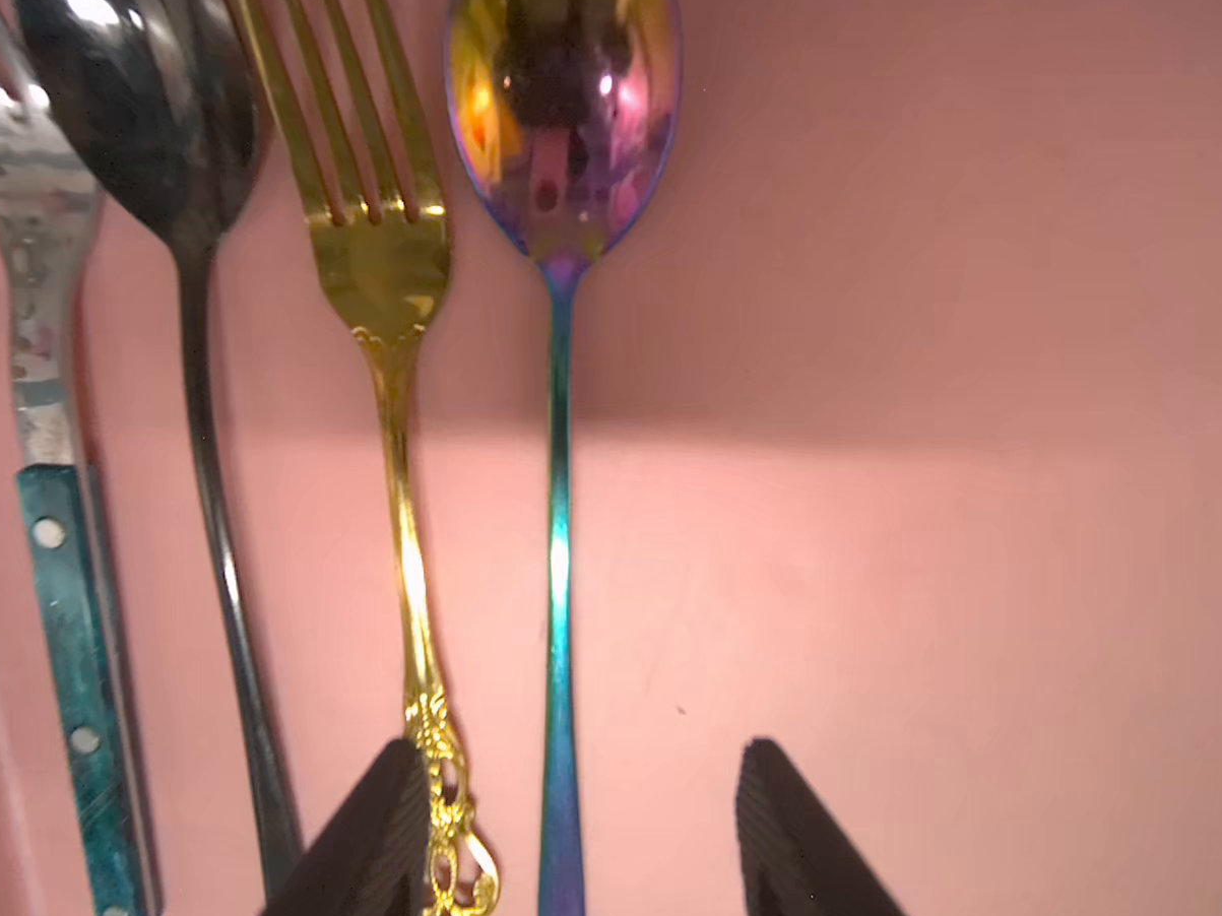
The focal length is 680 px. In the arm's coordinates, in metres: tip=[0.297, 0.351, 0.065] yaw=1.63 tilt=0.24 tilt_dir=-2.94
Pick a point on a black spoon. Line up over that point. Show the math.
Black spoon: pixel (141, 57)
Going straight down, the gripper lands at: (592, 583)
Gap right in the picture ≈ -0.075 m
Gap up in the picture ≈ 0.095 m
Picture right, in the arm's axes = (cos(yaw), sin(yaw)) = (cos(1.63), sin(1.63)) = (-0.059, 0.998)
Picture up, in the arm's axes = (-sin(yaw), cos(yaw)) = (-0.998, -0.059)
Move = gap right × picture right + gap up × picture up = -0.075 × (-0.059, 0.998) + 0.095 × (-0.998, -0.059) = (-0.090, -0.080) m
New position = tip + move = (0.297, 0.351) + (-0.090, -0.080) = (0.207, 0.271) m
Distance to move = √((-0.090)² + (-0.080)²) = 0.120 m
Already lined up (within 0.02 m)? 0.120 ≥ 0.02, so no
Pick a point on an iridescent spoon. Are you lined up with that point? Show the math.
Iridescent spoon: pixel (559, 524)
Going straight down, the gripper lands at: (592, 583)
Gap right in the picture ≈ -0.007 m
Gap up in the picture ≈ 0.012 m
Picture right, in the arm's axes = (cos(yaw), sin(yaw)) = (cos(1.63), sin(1.63)) = (-0.059, 0.998)
Picture up, in the arm's axes = (-sin(yaw), cos(yaw)) = (-0.998, -0.059)
Move = gap right × picture right + gap up × picture up = -0.007 × (-0.059, 0.998) + 0.012 × (-0.998, -0.059) = (-0.012, -0.008) m
New position = tip + move = (0.297, 0.351) + (-0.012, -0.008) = (0.285, 0.343) m
Distance to move = √((-0.012)² + (-0.008)²) = 0.014 m
Lined up (within 0.02 m)? 0.014 < 0.02, so yes
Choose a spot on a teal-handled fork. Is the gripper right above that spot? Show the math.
Teal-handled fork: pixel (44, 310)
Going straight down, the gripper lands at: (592, 583)
Gap right in the picture ≈ -0.108 m
Gap up in the picture ≈ 0.053 m
Picture right, in the arm's axes = (cos(yaw), sin(yaw)) = (cos(1.63), sin(1.63)) = (-0.059, 0.998)
Picture up, in the arm's axes = (-sin(yaw), cos(yaw)) = (-0.998, -0.059)
Move = gap right × picture right + gap up × picture up = -0.108 × (-0.059, 0.998) + 0.053 × (-0.998, -0.059) = (-0.047, -0.111) m
New position = tip + move = (0.297, 0.351) + (-0.047, -0.111) = (0.250, 0.240) m
Distance to move = √((-0.047)² + (-0.111)²) = 0.121 m
Lined up (within 0.02 m)? 0.121 ≥ 0.02, so no
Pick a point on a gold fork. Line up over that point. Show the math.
Gold fork: pixel (387, 290)
Going straight down, the gripper lands at: (592, 583)
Gap right in the picture ≈ -0.040 m
Gap up in the picture ≈ 0.057 m
Picture right, in the arm's axes = (cos(yaw), sin(yaw)) = (cos(1.63), sin(1.63)) = (-0.059, 0.998)
Picture up, in the arm's axes = (-sin(yaw), cos(yaw)) = (-0.998, -0.059)
Move = gap right × picture right + gap up × picture up = -0.040 × (-0.059, 0.998) + 0.057 × (-0.998, -0.059) = (-0.055, -0.043) m
New position = tip + move = (0.297, 0.351) + (-0.055, -0.043) = (0.242, 0.308) m
Distance to move = √((-0.055)² + (-0.043)²) = 0.070 m
Already lined up (within 0.02 m)? 0.070 ≥ 0.02, so no
